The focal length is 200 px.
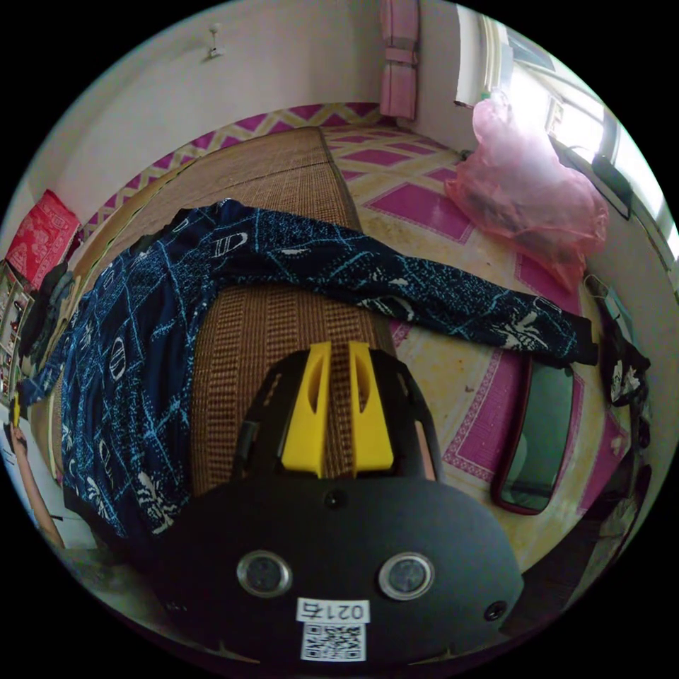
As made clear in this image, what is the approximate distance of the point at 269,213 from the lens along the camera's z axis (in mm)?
342

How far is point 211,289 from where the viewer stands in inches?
10.68

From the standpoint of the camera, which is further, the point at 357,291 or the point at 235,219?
the point at 235,219

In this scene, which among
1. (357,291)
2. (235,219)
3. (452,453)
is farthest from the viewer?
(235,219)

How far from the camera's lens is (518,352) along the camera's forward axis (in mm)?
232

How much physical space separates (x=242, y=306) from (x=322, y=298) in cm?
12.0

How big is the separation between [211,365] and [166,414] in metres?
0.091

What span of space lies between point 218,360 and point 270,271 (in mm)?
140

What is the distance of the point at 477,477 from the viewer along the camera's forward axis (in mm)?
174

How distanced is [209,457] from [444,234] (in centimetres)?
53.4

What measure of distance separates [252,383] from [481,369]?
0.295 metres

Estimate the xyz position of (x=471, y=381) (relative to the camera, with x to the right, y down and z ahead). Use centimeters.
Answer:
(16.6, 4.6, 22.4)

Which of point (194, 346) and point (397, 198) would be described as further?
point (397, 198)

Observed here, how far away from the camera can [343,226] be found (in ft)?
1.021

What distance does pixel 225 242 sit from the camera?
310 millimetres

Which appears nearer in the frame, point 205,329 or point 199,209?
point 205,329

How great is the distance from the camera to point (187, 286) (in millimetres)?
285

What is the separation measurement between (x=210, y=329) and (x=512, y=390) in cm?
44.2

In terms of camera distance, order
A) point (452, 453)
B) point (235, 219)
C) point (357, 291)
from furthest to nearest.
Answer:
point (235, 219) → point (357, 291) → point (452, 453)

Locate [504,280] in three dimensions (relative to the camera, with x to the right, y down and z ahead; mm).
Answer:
(307, -123, 293)

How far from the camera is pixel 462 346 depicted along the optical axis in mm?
242

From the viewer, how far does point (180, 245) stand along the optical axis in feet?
1.123

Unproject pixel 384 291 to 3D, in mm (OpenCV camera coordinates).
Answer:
(54, -69, 247)
